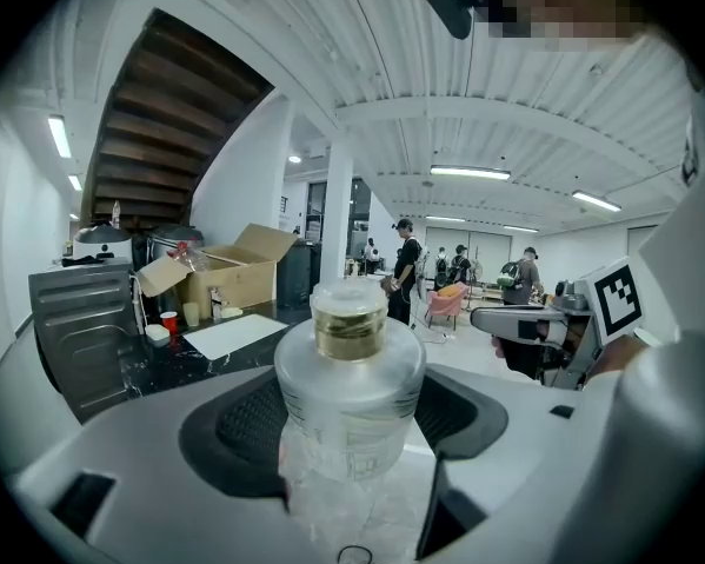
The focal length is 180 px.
Q1. Which is at a greater distance from the camera, the surface at (340, 216) or the surface at (457, 346)?
a. the surface at (457, 346)
b. the surface at (340, 216)
A1. a.

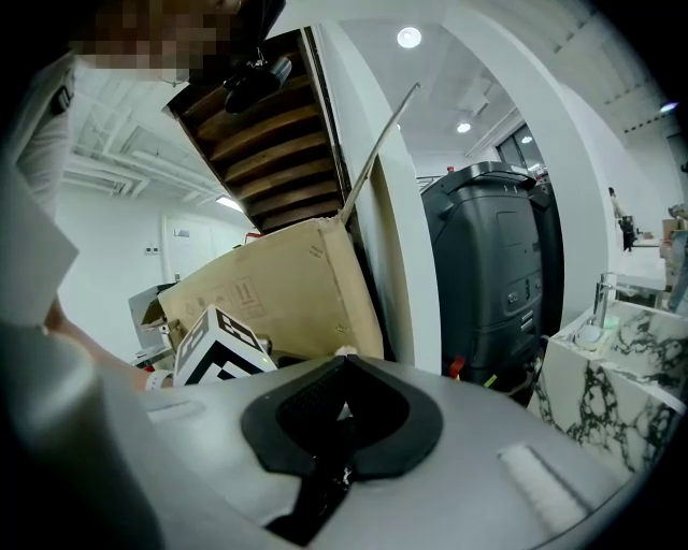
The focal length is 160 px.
Q2. Which is at a greater distance from the camera, the surface at (216, 165) or the surface at (439, 140)?
a. the surface at (439, 140)
b. the surface at (216, 165)
A2. a.

